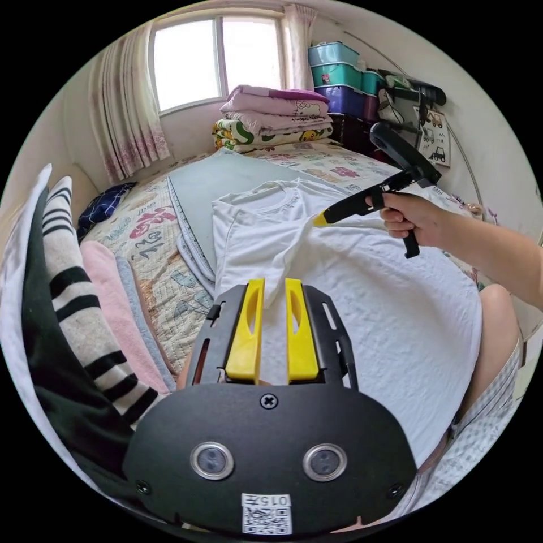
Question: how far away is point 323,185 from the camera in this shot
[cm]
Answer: 71.0 cm.

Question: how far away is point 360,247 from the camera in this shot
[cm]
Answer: 47.5 cm.

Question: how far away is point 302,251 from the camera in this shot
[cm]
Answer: 47.5 cm.

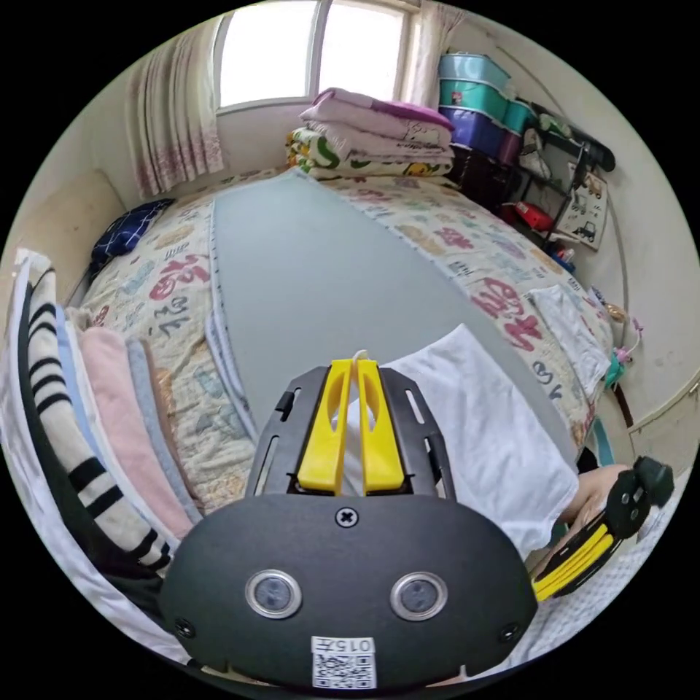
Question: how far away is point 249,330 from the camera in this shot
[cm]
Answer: 52.5 cm.

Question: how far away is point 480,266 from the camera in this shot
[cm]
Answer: 85.4 cm.

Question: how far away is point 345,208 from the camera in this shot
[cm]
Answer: 100.3 cm.

